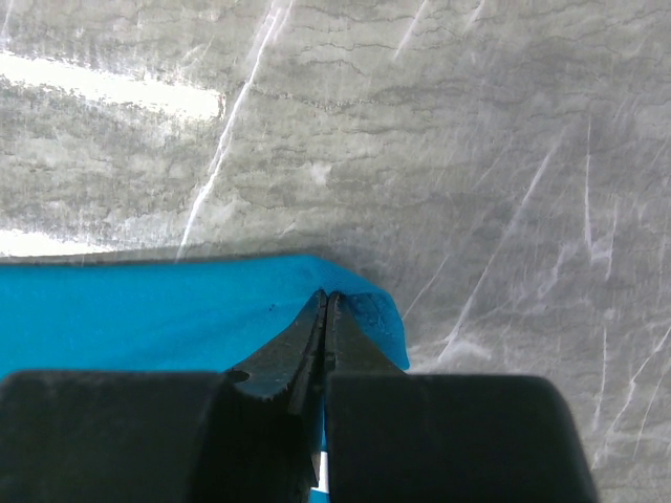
Tell me the distance from the viewpoint to the spot at pixel <326, 129>. (in cm)
14.7 centimeters.
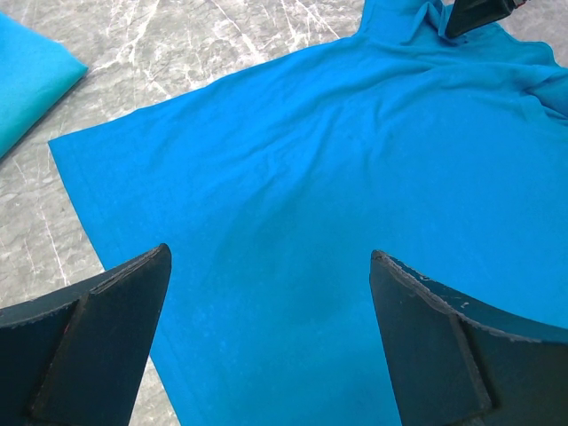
Tell me the distance from the viewpoint to the spot at pixel <508, 65>. (in cm)
42.7 centimeters.
